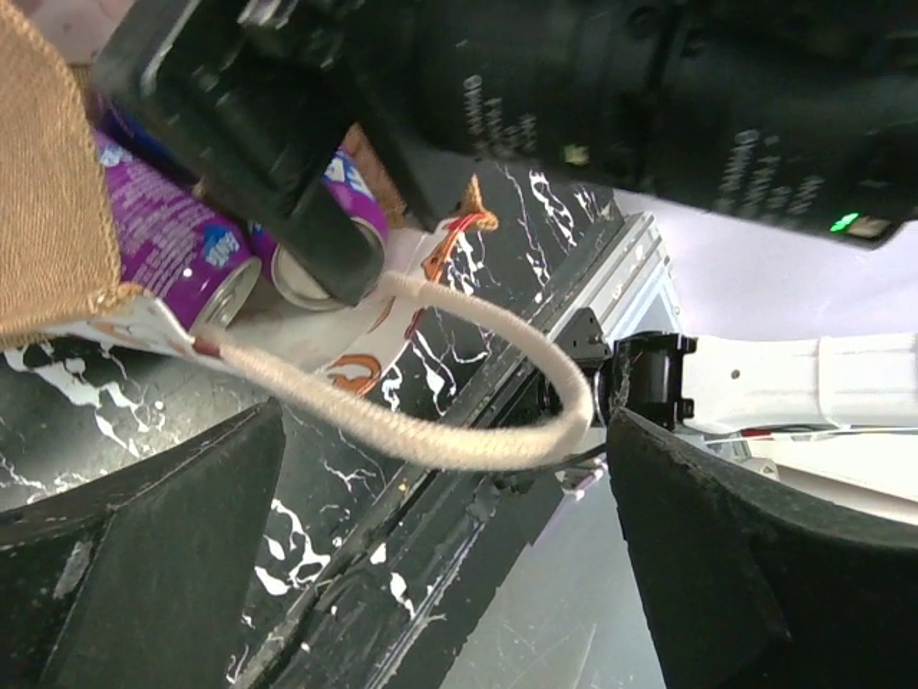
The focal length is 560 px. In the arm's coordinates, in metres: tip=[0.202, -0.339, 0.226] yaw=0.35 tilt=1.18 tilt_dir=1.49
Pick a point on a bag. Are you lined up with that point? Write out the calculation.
Bag: at (62, 287)
Going straight down, the gripper lands at: (168, 418)
Error right in the picture ~ -0.074 m
Error up in the picture ~ 0.038 m
Picture right, in the arm's axes = (cos(yaw), sin(yaw)) = (cos(0.35), sin(0.35)) = (0.939, 0.343)
Picture up, in the arm's axes = (-sin(yaw), cos(yaw)) = (-0.343, 0.939)
Move = error right * picture right + error up * picture up = -0.074 * (0.939, 0.343) + 0.038 * (-0.343, 0.939) = (-0.083, 0.010) m
Target = tip + move = (0.202, -0.339) + (-0.083, 0.010) = (0.119, -0.329) m
Distance to move = sqrt((-0.083)**2 + 0.010**2) = 0.084 m
Lined up (within 0.02 m)? 0.084 >= 0.02, so no
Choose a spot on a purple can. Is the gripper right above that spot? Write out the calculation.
Purple can: at (182, 251)
Going straight down, the gripper lands at: (168, 418)
Error right in the picture ~ -0.029 m, ignoring height (the point only appears right of the landing spot because of the viewpoint)
Error up in the picture ~ 0.065 m
Picture right, in the arm's axes = (cos(yaw), sin(yaw)) = (cos(0.35), sin(0.35)) = (0.939, 0.343)
Picture up, in the arm's axes = (-sin(yaw), cos(yaw)) = (-0.343, 0.939)
Move = error right * picture right + error up * picture up = -0.029 * (0.939, 0.343) + 0.065 * (-0.343, 0.939) = (-0.050, 0.051) m
Target = tip + move = (0.202, -0.339) + (-0.050, 0.051) = (0.152, -0.288) m
Distance to move = sqrt((-0.050)**2 + 0.051**2) = 0.071 m
Lined up (within 0.02 m)? 0.071 >= 0.02, so no
